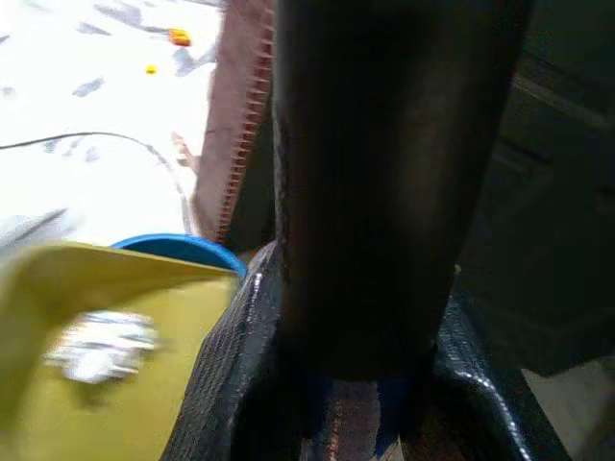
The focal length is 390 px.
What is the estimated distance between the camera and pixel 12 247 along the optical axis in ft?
2.576

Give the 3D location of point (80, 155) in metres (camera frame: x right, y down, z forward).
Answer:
(-0.567, -0.175, 0.964)

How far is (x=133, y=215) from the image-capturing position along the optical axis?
910 millimetres

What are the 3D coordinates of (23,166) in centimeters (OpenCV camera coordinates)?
(-65.9, -13.6, 89.7)

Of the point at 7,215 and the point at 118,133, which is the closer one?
the point at 7,215

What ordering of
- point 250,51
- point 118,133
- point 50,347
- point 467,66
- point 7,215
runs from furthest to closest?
point 118,133
point 7,215
point 250,51
point 50,347
point 467,66

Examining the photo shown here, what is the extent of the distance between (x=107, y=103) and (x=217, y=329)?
122.8cm

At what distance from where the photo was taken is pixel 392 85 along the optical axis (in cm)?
5.3

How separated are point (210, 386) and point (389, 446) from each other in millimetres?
38

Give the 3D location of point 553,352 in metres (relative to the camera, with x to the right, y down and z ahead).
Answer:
(0.608, 0.315, 0.958)

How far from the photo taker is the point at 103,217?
2.900 feet

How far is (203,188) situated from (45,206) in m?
0.345

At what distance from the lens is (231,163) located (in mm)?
722

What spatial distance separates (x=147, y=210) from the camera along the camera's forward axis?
0.929 metres

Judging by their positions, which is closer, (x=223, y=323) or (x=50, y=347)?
(x=223, y=323)

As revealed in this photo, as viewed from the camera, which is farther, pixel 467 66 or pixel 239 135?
pixel 239 135

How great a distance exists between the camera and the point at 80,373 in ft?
1.501

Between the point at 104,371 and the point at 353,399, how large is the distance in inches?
19.59

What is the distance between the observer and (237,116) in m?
0.664

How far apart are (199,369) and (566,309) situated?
1003mm

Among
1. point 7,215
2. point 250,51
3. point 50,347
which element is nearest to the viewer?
point 50,347

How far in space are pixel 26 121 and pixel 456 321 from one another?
47.29 inches

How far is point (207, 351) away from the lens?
6.2 centimetres
